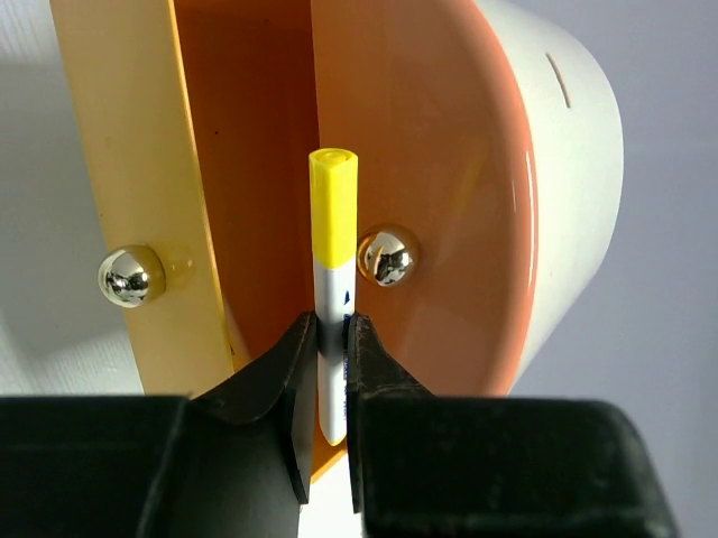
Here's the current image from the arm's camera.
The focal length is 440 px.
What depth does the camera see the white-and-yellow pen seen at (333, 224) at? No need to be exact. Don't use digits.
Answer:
twelve centimetres
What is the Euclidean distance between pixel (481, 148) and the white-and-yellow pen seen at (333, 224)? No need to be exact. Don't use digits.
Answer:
five centimetres
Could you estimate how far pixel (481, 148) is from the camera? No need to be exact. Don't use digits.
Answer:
fourteen centimetres
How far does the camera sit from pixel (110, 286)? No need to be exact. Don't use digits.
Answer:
fifteen centimetres
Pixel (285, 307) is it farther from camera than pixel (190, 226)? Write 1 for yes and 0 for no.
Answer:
1
